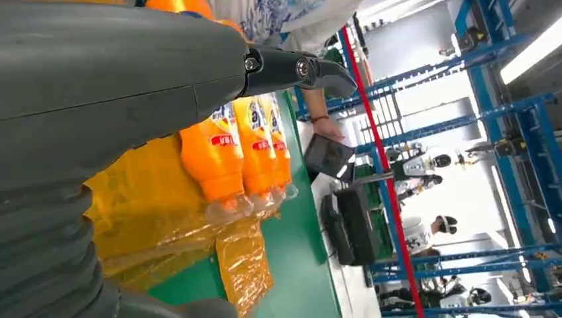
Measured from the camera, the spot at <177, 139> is 353 mm away.
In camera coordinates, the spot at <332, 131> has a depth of 969 mm.
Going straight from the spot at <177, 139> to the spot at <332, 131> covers 686 mm.
